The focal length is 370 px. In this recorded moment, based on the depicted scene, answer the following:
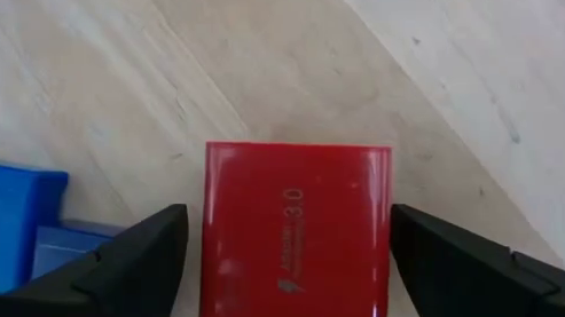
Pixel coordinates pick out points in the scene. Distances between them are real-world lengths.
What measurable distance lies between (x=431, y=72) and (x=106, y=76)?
0.094m

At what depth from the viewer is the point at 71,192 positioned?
109 millimetres

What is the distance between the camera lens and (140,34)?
109 millimetres

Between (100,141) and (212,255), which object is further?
(100,141)

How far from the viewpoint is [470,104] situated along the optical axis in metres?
0.104

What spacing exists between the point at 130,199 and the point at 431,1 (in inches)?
4.04

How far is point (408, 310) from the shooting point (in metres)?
0.104

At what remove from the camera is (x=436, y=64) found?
0.344ft

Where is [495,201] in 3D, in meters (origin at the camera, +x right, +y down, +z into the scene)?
(0.056, 0.012, 0.103)

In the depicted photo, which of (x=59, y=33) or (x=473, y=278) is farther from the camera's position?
(x=59, y=33)

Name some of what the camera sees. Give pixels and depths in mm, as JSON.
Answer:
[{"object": "flat red block", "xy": [297, 238], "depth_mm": 87}]

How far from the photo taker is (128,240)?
0.078 metres

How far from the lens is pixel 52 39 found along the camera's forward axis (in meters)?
0.110

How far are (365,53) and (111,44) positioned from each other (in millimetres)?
75

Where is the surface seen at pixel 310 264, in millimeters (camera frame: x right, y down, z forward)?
(6, 25, 87)

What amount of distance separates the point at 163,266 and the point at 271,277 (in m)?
0.025

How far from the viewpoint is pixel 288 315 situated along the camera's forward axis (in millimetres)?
86
